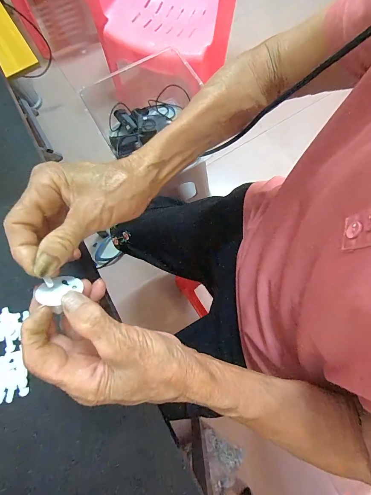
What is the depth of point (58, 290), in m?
0.202
